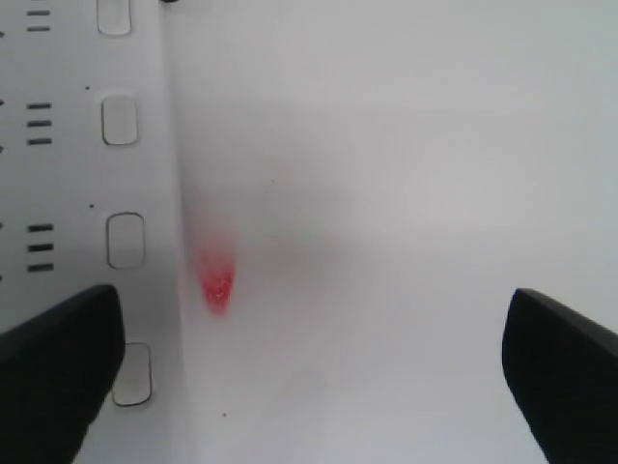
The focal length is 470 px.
Give me the range from the camera to pixel (x=546, y=358). [millimetres] Roughly is fine. Number only. -> 103
Report the point-to-point distance between pixel (x=223, y=420) and pixel (x=323, y=72). [millimetres] Roughly is fine. Number only. -> 155
what depth is pixel (x=323, y=436) at
[millimetres] Roughly is fine. Number only. -> 188
what depth is pixel (x=323, y=72) at
[millimetres] Roughly is fine. Number only. -> 223
